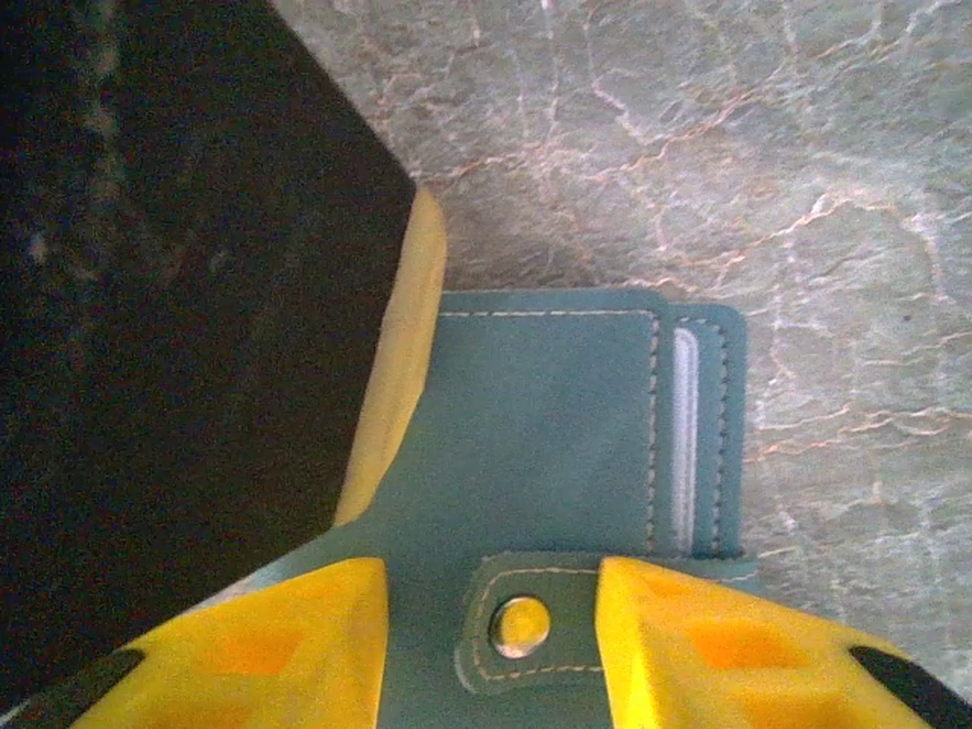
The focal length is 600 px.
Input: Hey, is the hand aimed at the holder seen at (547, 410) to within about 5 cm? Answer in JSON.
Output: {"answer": true}
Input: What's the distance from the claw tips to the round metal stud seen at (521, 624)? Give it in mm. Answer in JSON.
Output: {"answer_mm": 8}
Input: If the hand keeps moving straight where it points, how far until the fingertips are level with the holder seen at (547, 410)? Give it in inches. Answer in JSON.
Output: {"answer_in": 0.4}
